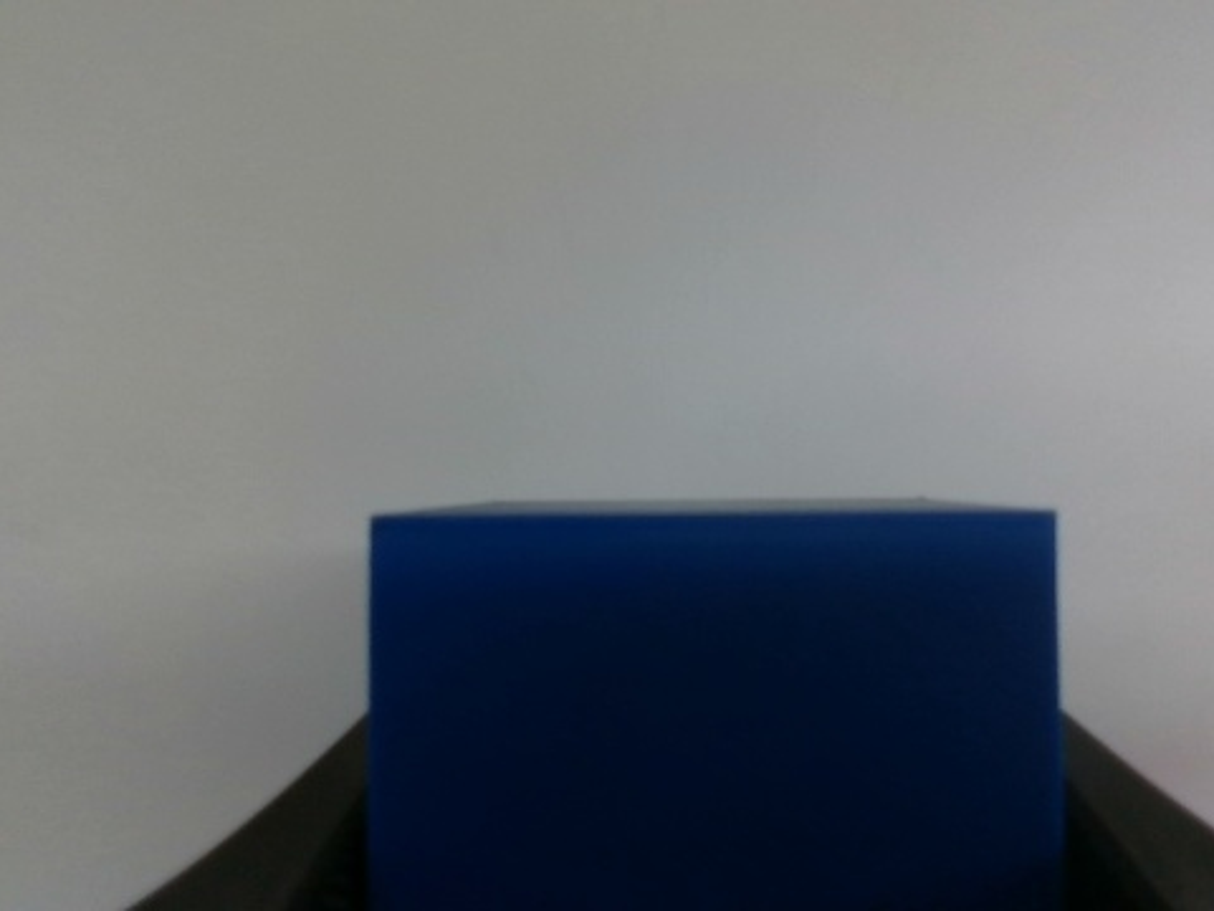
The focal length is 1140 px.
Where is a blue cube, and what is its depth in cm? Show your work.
Pixel: (717, 697)
Opposite edges: (370, 708), (1058, 708)
Size in pixels = 1058 - 370 = 688 px
True size ~ 5.2 cm
Depth = focal length * true size / size in pixels = 1140 * 5.2 / 688 = 8.6 cm
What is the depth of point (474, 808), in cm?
8.5
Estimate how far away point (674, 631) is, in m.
0.085
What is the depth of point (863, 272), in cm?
18.3
